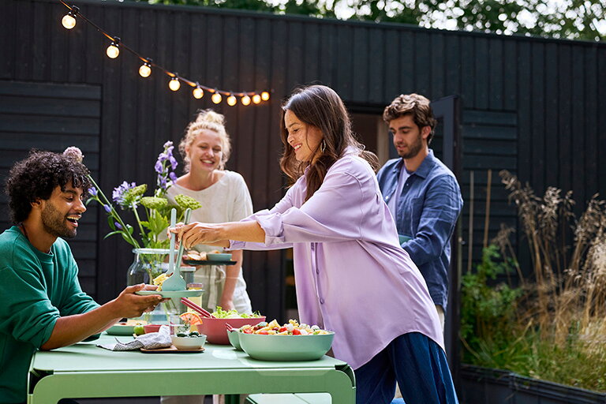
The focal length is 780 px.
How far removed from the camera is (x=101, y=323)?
212 centimetres

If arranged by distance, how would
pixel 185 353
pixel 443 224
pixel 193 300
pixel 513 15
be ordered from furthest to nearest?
pixel 513 15, pixel 443 224, pixel 193 300, pixel 185 353

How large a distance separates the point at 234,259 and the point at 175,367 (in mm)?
1967

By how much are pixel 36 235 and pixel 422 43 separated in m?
5.13

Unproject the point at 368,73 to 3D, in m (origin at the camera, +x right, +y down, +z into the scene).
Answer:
(0.57, -1.11, 6.74)

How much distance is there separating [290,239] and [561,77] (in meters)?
5.80

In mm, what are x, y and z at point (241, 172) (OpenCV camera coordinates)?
(-502, -243, 6410)

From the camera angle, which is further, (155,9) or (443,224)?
(155,9)

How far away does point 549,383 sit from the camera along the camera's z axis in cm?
477

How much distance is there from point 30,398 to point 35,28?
16.1 feet

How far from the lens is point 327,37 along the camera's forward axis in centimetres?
664

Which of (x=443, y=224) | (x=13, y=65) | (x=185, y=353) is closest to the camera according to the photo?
(x=185, y=353)

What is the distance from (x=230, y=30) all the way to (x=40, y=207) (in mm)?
4343

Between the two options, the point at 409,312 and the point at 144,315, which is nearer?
the point at 409,312

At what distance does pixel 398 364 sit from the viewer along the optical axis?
7.36 ft

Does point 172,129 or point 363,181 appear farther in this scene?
point 172,129

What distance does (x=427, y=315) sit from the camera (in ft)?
7.43

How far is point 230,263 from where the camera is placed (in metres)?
3.07

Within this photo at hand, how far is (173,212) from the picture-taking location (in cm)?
224

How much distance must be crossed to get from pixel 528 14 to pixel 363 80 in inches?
296

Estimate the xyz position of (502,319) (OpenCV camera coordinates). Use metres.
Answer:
(1.56, 0.91, 6.09)

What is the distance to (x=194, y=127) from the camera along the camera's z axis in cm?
390

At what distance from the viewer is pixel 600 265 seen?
500 cm
